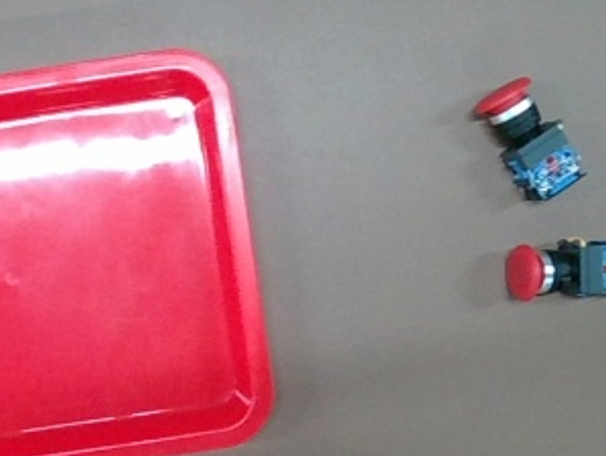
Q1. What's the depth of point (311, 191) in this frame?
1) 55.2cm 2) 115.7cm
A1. 1) 55.2cm

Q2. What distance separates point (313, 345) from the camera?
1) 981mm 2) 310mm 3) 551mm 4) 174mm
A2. 3) 551mm

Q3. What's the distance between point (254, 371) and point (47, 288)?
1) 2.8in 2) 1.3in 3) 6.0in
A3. 3) 6.0in

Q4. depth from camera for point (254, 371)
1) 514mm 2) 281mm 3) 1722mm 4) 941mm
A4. 1) 514mm

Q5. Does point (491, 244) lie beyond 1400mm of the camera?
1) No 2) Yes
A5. 1) No

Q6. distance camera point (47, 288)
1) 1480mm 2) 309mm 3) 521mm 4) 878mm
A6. 3) 521mm

